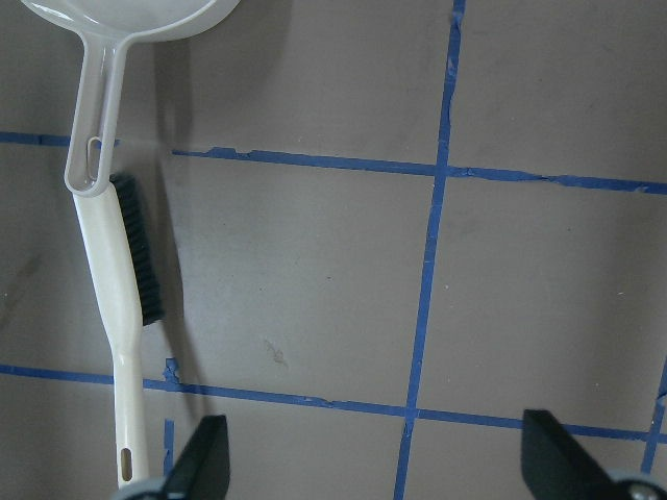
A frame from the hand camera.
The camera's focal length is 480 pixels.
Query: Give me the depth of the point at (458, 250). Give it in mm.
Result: Approx. 451 millimeters.
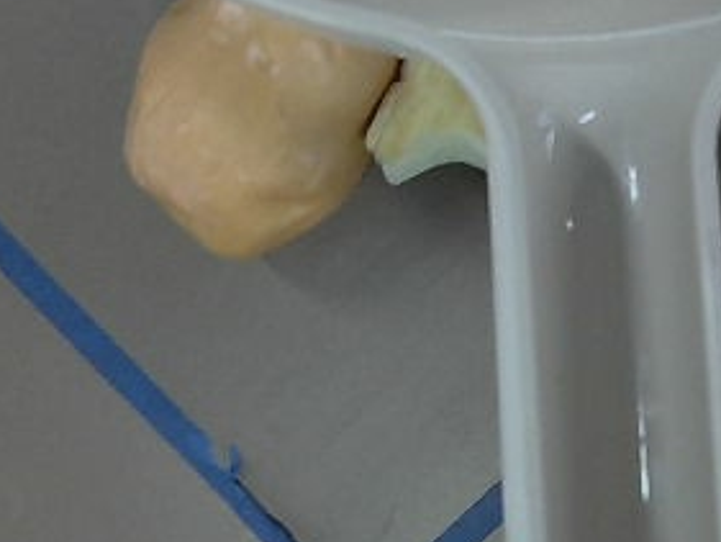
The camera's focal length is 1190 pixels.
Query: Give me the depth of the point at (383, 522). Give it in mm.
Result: Approx. 361 millimeters.
